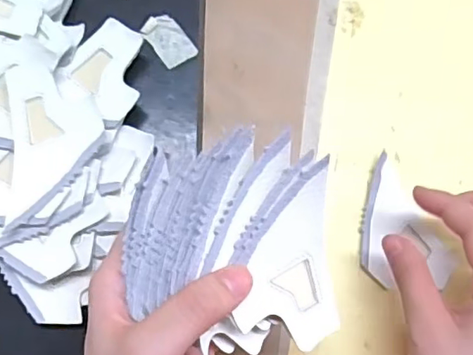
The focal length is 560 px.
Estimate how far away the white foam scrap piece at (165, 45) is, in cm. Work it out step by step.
Edges: (149, 17), (185, 62)
Physical size ≈ 3.3 cm
Size in the image = √((185 - 149)² + (62 - 17)²) = 58 px
Depth = focal length · physical size / size in the image = 560 · 3.3 / 58 = 31.9 cm
